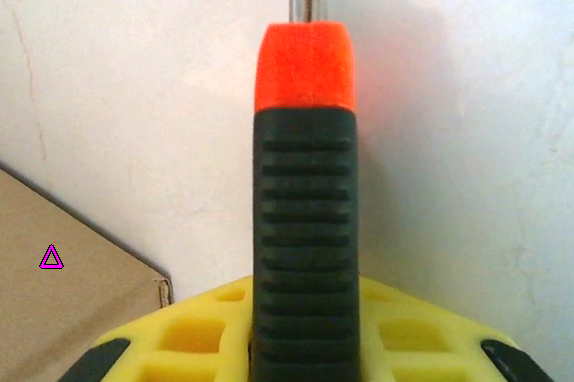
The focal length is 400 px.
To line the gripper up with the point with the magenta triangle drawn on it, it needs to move 3.6 inches to the left.
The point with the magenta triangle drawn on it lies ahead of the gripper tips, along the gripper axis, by 1.6 inches.
